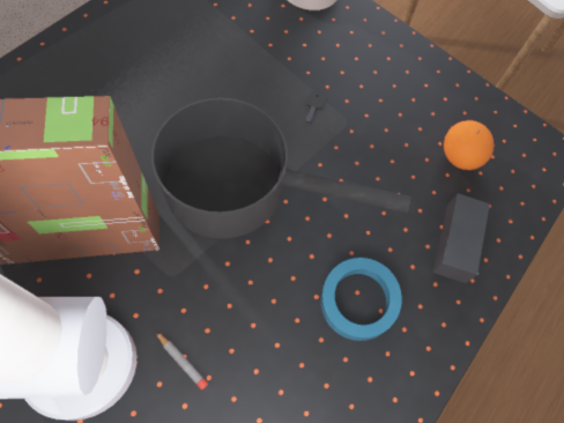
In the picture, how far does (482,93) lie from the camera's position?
2.861ft

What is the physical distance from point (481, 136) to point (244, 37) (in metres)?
0.423

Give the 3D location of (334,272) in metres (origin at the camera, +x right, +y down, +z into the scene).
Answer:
(0.072, 0.081, 0.713)

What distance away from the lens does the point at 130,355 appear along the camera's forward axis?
656 millimetres

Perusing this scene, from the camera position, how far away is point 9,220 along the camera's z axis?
602 mm

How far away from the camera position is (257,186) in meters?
0.778

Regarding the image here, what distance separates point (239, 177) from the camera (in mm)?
782

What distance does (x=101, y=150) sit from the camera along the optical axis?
0.487 meters

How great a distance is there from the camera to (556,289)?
1410 millimetres

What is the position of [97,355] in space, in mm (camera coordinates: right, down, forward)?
(-177, 140, 555)

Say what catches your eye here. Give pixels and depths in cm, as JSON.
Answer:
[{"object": "box", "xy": [14, 173], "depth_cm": 51.1}, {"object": "pen", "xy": [183, 362], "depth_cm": 67.6}]

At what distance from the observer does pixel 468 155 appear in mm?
757

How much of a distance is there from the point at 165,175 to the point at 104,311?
0.247 metres
